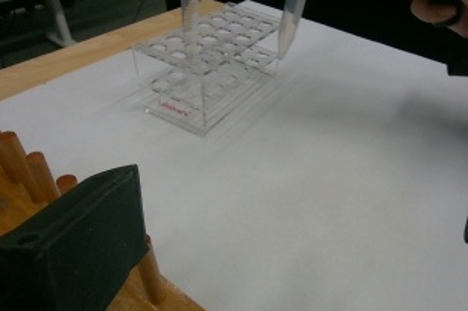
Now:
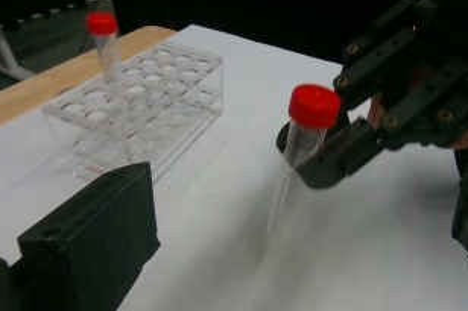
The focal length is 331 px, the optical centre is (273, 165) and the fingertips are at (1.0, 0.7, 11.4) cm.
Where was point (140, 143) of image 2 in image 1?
[211, 86]
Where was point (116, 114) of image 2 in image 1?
[194, 56]
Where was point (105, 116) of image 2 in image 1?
[185, 56]
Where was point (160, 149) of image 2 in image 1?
[225, 95]
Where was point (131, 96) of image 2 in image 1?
[205, 43]
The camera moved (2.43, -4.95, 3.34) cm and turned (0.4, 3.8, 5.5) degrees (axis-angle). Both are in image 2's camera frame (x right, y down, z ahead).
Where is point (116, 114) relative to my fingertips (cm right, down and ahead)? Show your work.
Match in image 1: (194, 56)
Lens distortion: small
Without the rotation = (194, 56) rotated by (-0.4, -3.8, -5.5) degrees = (160, 66)
Parallax in y = 66 − 114 = -48 px
Pixels from centre = 66 − 165 = -99 px
Depth = (focal length × move down − pixels from centre × move ahead) / parallax = (331 × (-4.95) − (-99) × 3.34) / (-48) = (-1638.45 − (-330.66)) / (-48) = -1307.79 / (-48) = 27.2 cm
Right of the camera ≈ -13.1 cm
Down from the camera ≈ -4.3 cm
Offset = (right, down, depth) − fingertips = (-13.1, -4.3, 27.2) − (1.0, 0.7, 11.4) = (-14.1, -5.0, 15.8) cm
Between the fingers? no
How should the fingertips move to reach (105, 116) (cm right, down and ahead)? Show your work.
Match in image 1: (185, 56)
Lens distortion: small
Without the rotation = (185, 56) rotated by (-0.4, -3.8, -5.5) degrees = (151, 66)
Parallax in y = 66 − 116 = -50 px
Pixels from centre = 66 − 165 = -99 px
Depth = (focal length × move down − pixels from centre × move ahead) / parallax = (331 × (-4.95) − (-99) × 3.34) / (-50) = (-1638.45 − (-330.66)) / (-50) = -1307.79 / (-50) = 26.2 cm
Right of the camera ≈ -13.4 cm
Down from the camera ≈ -4.0 cm
Offset = (right, down, depth) − fingertips = (-13.4, -4.0, 26.2) − (1.0, 0.7, 11.4) = (-14.4, -4.7, 14.8) cm
Between the fingers? no
